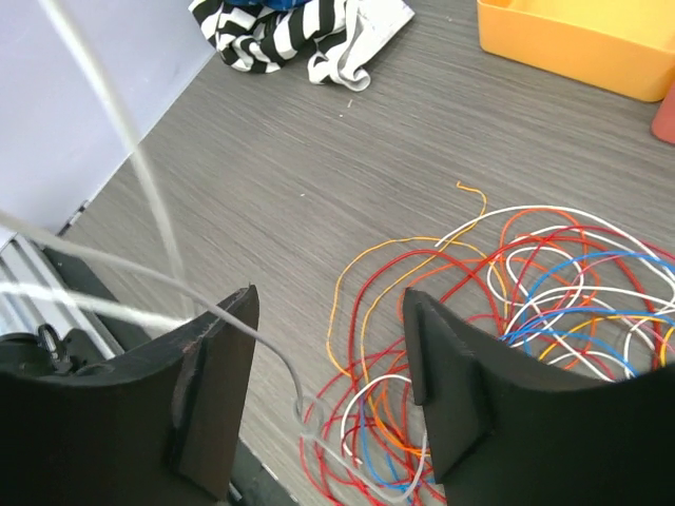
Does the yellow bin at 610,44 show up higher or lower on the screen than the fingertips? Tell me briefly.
In the image, the yellow bin at 610,44 appears higher than the fingertips.
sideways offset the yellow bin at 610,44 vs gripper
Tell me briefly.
21.8 centimeters to the right.
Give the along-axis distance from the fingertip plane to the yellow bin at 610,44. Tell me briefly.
Looks like 25.5 centimeters.
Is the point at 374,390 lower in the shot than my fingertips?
Yes.
